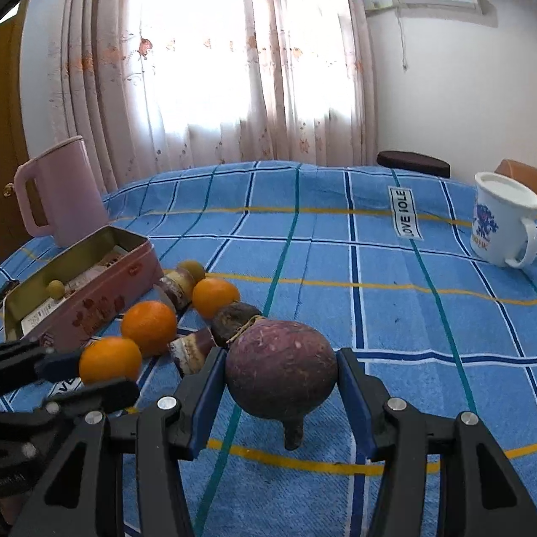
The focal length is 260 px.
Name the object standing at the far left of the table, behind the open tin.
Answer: It is a pink pitcher with a handle.
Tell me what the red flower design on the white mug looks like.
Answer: The flower design on the white mug is blue, not red.
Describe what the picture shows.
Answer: A black gripper holds a dark purple beet-like root over a table with a blue checked cloth, with oranges, other produce, an open tin, a pitcher and a mug around it, and a curtained window behind.
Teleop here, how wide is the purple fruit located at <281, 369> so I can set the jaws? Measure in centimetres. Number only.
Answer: 4
